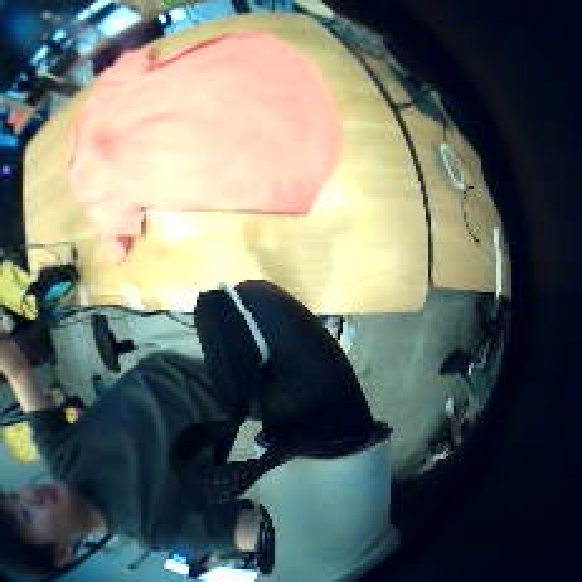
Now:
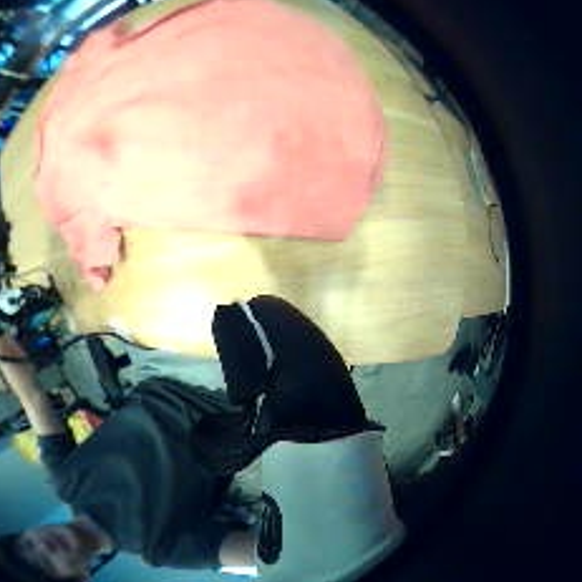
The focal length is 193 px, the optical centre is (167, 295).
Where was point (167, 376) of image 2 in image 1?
[167, 350]
